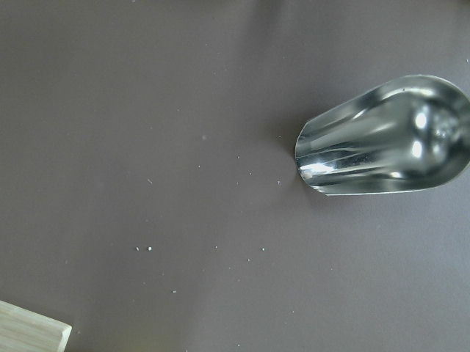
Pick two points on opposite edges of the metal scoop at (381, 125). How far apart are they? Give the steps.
Real span ≈ 9.2 cm
Edges: (379, 85), (386, 192)
Span in pixels = √((386 − 379)² + (192 − 85)²) = 107 px
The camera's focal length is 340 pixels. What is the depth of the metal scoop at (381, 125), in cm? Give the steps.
Depth = focal length × real span ÷ span in pixels = 340 × 9.2 ÷ 107 = 29.2 cm
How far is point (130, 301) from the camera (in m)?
0.30
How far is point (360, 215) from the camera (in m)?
0.32
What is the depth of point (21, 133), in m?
0.31
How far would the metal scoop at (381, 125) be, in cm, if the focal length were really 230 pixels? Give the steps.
Depth = focal length × real span ÷ span in pixels = 230 × 9.2 ÷ 107 = 19.8 cm
